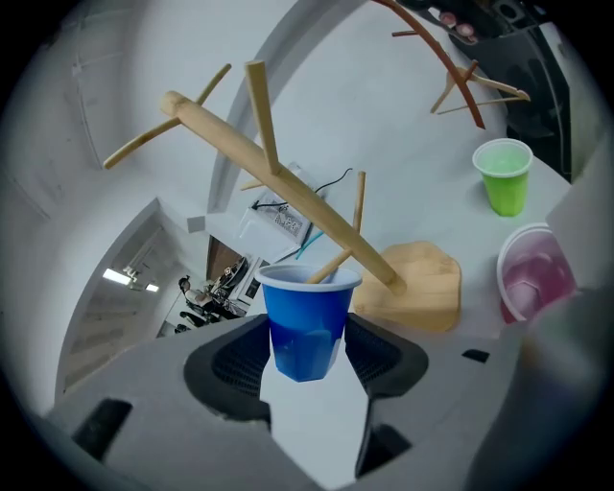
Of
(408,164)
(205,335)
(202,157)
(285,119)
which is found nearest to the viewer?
(205,335)

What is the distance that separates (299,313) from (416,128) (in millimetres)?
724

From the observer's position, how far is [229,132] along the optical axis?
81mm

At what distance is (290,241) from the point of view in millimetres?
533

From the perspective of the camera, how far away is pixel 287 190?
10.2 cm

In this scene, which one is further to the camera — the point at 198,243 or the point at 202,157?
the point at 198,243

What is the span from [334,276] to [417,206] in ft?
0.833

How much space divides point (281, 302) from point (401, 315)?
0.529 ft

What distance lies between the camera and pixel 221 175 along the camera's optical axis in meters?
1.123

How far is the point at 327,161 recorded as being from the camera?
811mm

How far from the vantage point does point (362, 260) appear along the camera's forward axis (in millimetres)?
135

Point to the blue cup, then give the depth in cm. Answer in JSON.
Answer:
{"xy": [307, 322], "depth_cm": 7.3}

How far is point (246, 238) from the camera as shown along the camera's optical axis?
0.625 meters

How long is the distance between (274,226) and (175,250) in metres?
5.054

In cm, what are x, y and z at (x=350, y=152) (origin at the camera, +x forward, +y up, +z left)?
(72.5, 52.0, -25.4)

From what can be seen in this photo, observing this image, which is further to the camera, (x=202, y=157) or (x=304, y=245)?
(x=202, y=157)

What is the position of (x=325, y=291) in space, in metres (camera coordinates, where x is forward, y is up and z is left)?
(0.070, -0.024, -0.010)

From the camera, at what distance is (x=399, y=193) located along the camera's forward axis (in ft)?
0.981
